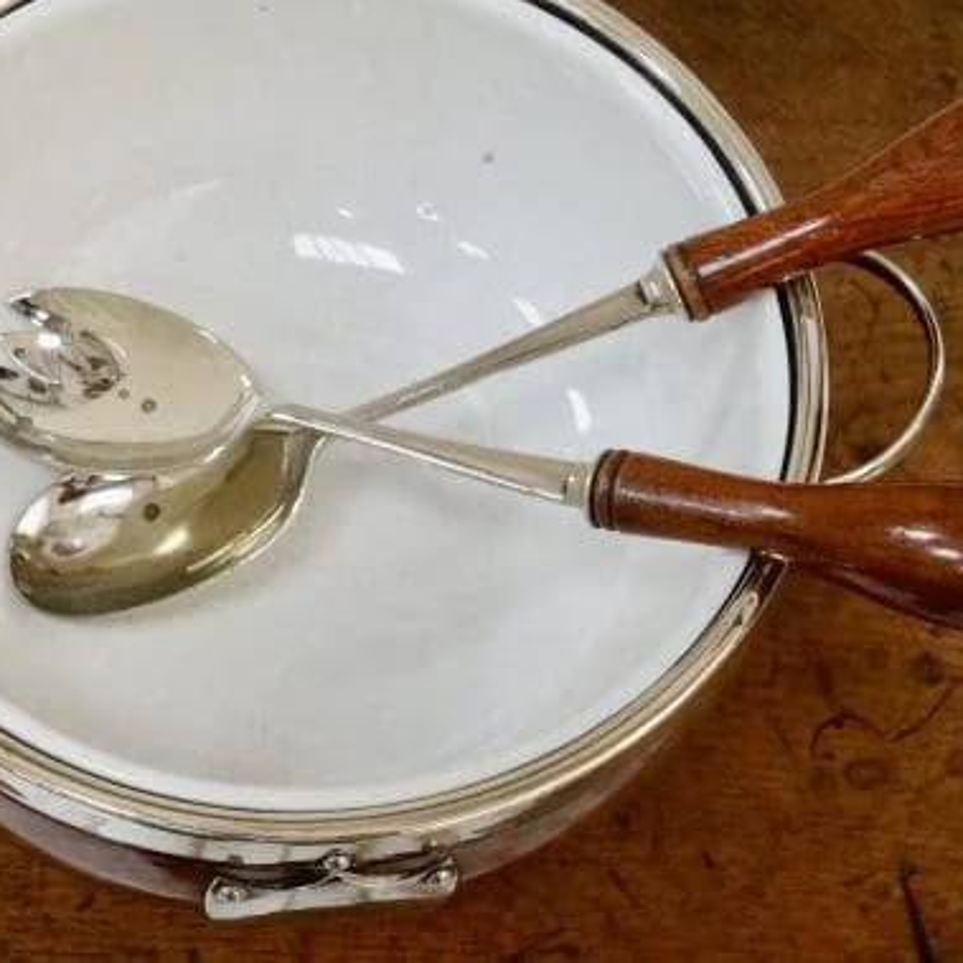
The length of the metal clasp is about 0.057 m.
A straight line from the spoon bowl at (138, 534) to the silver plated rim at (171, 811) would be 0.130 m long.
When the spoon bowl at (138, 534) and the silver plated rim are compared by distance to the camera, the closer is the silver plated rim.
